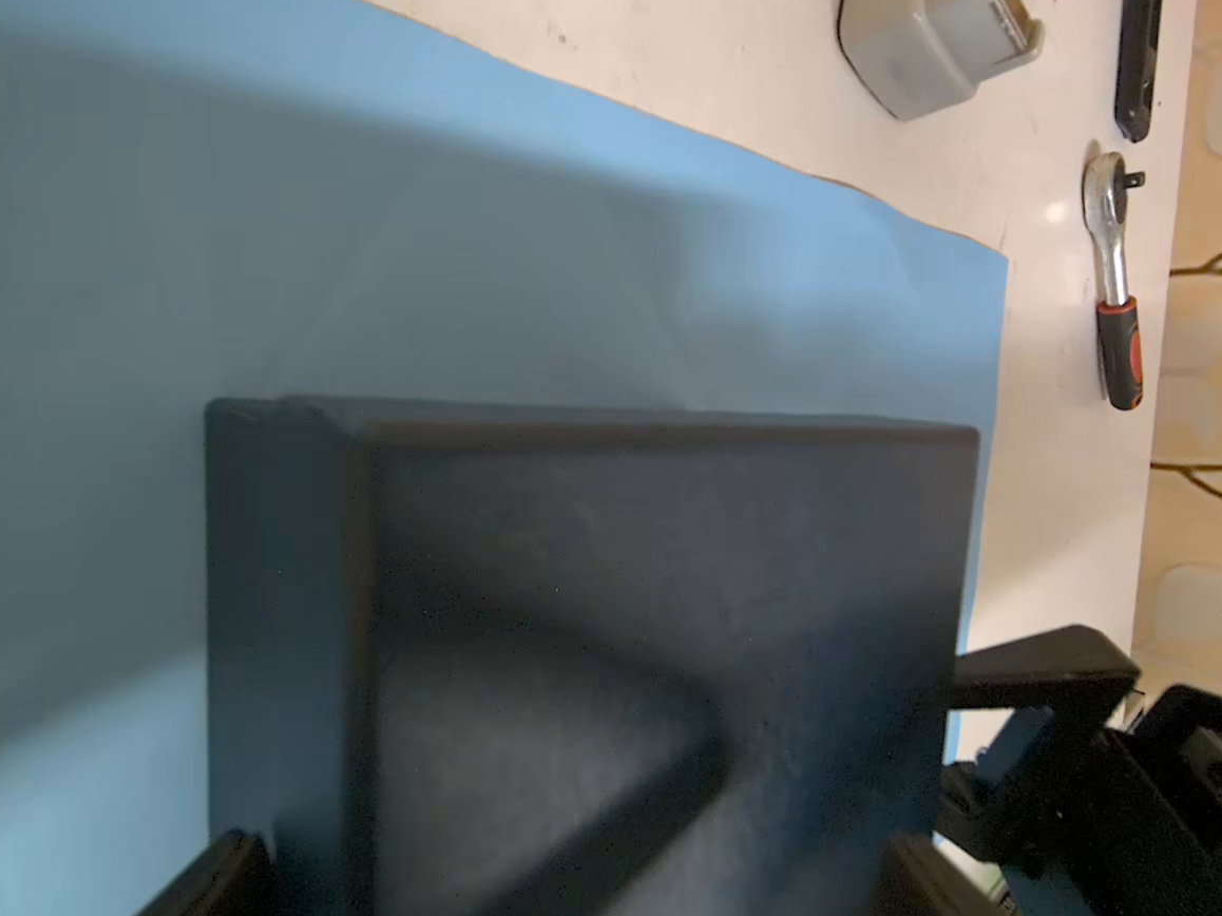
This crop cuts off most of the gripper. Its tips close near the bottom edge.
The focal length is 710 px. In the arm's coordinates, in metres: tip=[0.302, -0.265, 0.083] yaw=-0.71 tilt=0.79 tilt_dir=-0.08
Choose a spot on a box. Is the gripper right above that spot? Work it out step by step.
Box: pixel (609, 609)
Where the gripper would land: (575, 884)
Error right in the picture ≈ 0.001 m
Error up in the picture ≈ 0.035 m
Picture right, in the arm's axes = (cos(yaw), sin(yaw)) = (cos(-0.71), sin(-0.71)) = (0.758, -0.652)
Picture up, in the arm's axes = (-sin(yaw), cos(yaw)) = (0.652, 0.758)
Move = error right · picture right + error up · picture up = 0.001 · (0.758, -0.652) + 0.035 · (0.652, 0.758) = (0.024, 0.026) m
Target = tip + move = (0.302, -0.265) + (0.024, 0.026) = (0.326, -0.239) m
Distance to move = √(0.024² + 0.026²) = 0.035 m
Lined up (within 0.02 m)? 0.035 ≥ 0.02, so no
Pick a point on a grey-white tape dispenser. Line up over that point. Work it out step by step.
Grey-white tape dispenser: pixel (930, 5)
Where the gripper would land: (575, 884)
Error right in the picture ≈ 0.152 m
Error up in the picture ≈ 0.174 m
Picture right, in the arm's axes = (cos(yaw), sin(yaw)) = (cos(-0.71), sin(-0.71)) = (0.758, -0.652)
Picture up, in the arm's axes = (-sin(yaw), cos(yaw)) = (0.652, 0.758)
Move = error right · picture right + error up · picture up = 0.152 · (0.758, -0.652) + 0.174 · (0.652, 0.758) = (0.229, 0.033) m
Target = tip + move = (0.302, -0.265) + (0.229, 0.033) = (0.531, -0.232) m
Distance to move = √(0.229² + 0.033²) = 0.231 m
Lined up before moving (within 0.02 m)? 0.231 ≥ 0.02, so no
